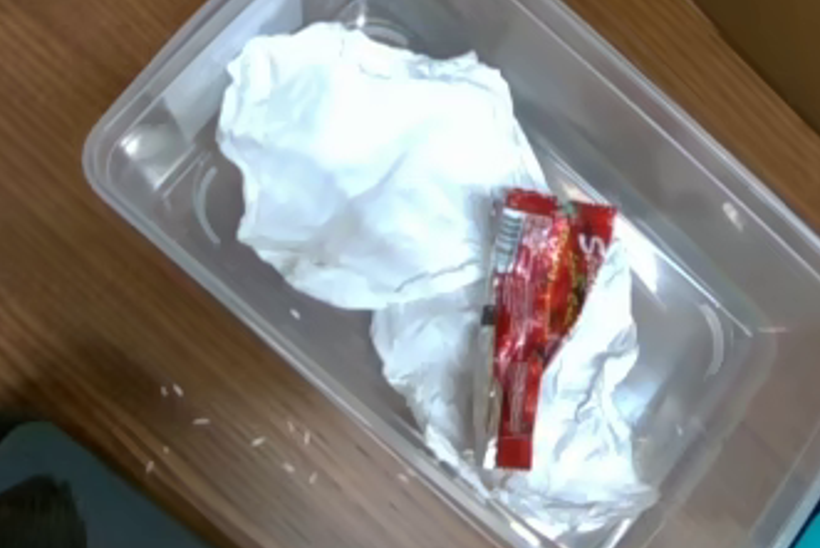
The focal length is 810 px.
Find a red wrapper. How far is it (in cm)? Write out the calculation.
Position in the image: (523, 318)
Edge pixels: (523, 470), (557, 199)
Size in the image = sqrt((557 - 523)^2 + (470 - 199)^2) = 273 px
Real size: about 13.2 cm
Distance = focal length * real size / size in the image = 810 * 13.2 / 273 = 39.2 cm
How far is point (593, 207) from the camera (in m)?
0.39
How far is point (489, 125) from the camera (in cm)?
41.2
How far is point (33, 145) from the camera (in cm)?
38.7
